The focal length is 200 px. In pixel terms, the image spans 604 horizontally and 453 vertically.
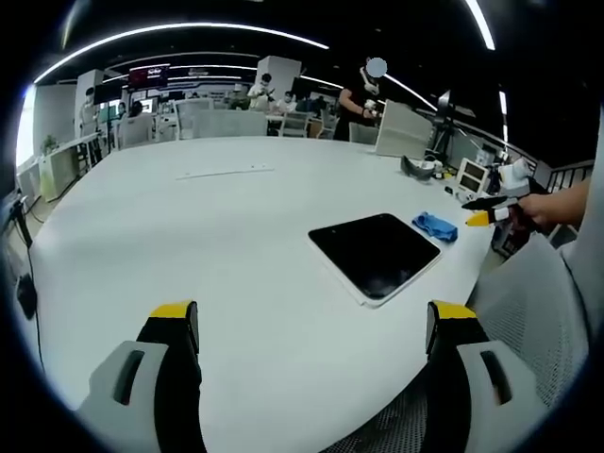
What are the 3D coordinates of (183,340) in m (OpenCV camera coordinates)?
(-0.053, 0.047, 0.062)

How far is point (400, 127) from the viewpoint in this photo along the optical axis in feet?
3.671

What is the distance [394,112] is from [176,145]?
1291mm

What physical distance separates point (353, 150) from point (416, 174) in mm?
443

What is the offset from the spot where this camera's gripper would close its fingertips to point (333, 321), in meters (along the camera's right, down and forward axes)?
(0.029, 0.055, 0.087)

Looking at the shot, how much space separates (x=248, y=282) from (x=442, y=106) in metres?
3.444

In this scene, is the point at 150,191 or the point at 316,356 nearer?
the point at 316,356

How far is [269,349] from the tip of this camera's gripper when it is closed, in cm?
9.2

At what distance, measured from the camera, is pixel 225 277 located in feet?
0.777

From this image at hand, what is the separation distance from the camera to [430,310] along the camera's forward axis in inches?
3.67

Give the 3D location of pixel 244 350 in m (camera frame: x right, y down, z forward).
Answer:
(-0.065, 0.120, 0.164)

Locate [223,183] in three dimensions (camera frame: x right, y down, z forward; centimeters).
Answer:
(-22.6, -11.7, 47.4)

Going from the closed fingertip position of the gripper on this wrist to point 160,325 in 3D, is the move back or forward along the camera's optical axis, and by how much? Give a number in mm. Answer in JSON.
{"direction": "back", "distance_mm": 60}

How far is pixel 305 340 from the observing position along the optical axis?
186 mm

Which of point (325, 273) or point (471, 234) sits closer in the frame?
point (325, 273)

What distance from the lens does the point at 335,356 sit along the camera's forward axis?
174 millimetres

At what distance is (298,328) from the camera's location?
19.7 centimetres

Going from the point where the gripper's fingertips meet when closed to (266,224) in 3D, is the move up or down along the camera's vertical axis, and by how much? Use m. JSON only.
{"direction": "up", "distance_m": 0.059}

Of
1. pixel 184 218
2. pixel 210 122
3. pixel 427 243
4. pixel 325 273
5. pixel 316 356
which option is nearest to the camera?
pixel 316 356

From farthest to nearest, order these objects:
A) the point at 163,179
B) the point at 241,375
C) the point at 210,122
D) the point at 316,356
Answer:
1. the point at 210,122
2. the point at 163,179
3. the point at 316,356
4. the point at 241,375

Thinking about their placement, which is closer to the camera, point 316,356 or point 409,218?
point 316,356

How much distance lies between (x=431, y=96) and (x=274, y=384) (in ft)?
20.027

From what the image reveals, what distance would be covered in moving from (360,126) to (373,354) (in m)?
1.675

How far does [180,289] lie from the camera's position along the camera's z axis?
20.4 centimetres

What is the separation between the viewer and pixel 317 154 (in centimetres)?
88.1

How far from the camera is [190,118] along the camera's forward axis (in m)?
1.147

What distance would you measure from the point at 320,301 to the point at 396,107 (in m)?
1.270
